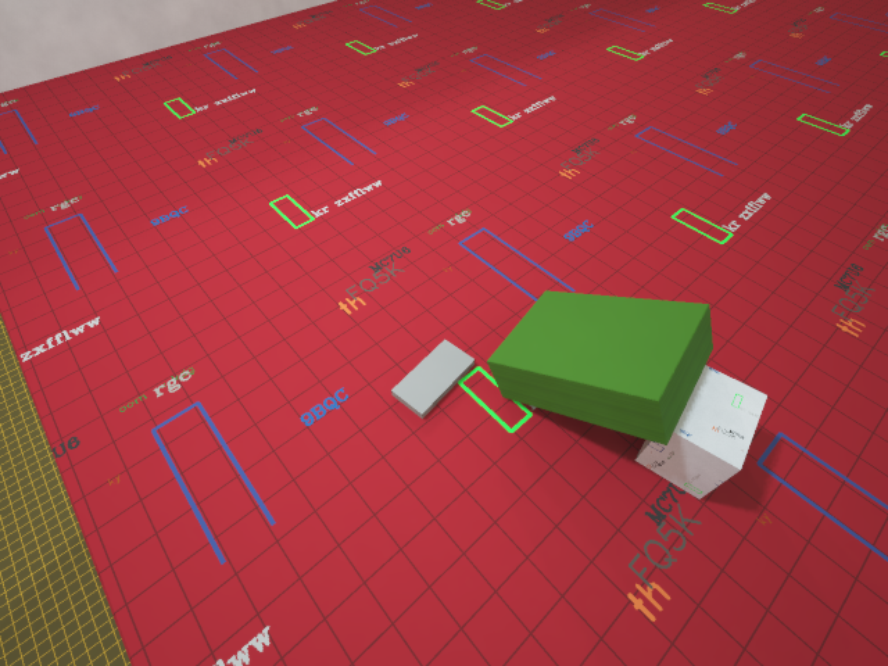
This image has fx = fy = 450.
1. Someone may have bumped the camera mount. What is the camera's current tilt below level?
52 deg
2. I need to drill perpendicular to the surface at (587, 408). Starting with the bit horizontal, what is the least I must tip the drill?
0 deg
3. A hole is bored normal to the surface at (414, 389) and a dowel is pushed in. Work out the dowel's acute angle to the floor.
90 deg
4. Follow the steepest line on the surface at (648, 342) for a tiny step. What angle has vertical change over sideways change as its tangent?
28 deg
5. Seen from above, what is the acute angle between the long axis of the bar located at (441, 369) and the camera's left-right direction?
50 deg
